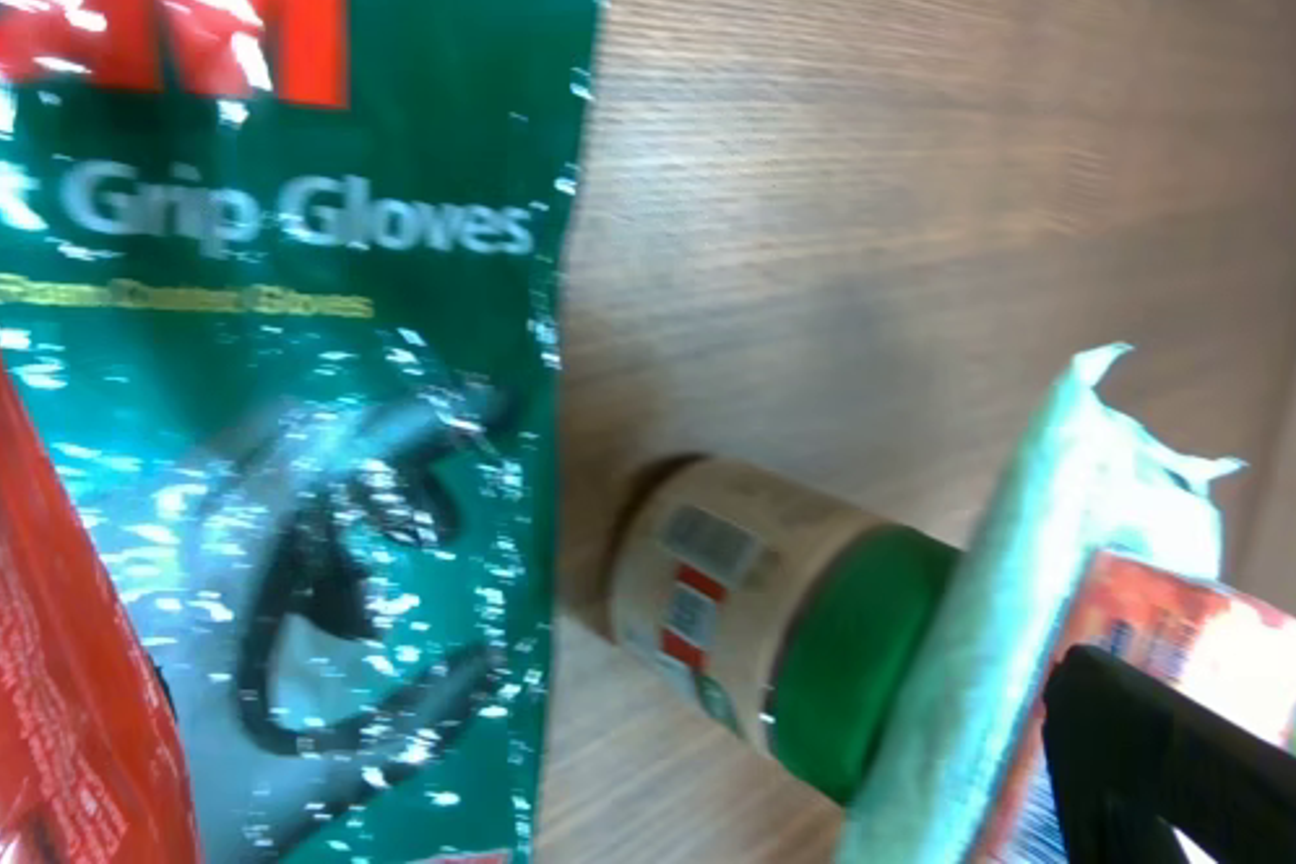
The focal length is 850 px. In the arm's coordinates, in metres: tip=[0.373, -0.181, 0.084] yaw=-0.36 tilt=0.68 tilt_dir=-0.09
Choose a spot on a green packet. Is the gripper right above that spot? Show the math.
Green packet: at (232, 123)
Spot straight below the gripper: (387, 520)
Error right in the picture ≈ -0.017 m
Error up in the picture ≈ 0.063 m
Picture right, in the arm's axes = (cos(yaw), sin(yaw)) = (cos(-0.36), sin(-0.36)) = (0.936, -0.352)
Picture up, in the arm's axes = (-sin(yaw), cos(yaw)) = (0.352, 0.936)
Move = error right × picture right + error up × picture up = -0.017 × (0.936, -0.352) + 0.063 × (0.352, 0.936) = (0.006, 0.065) m
Target = tip + move = (0.373, -0.181) + (0.006, 0.065) = (0.379, -0.116) m
Distance to move = √(0.006² + 0.065²) = 0.065 m
Lined up (within 0.02 m)? 0.065 ≥ 0.02, so no
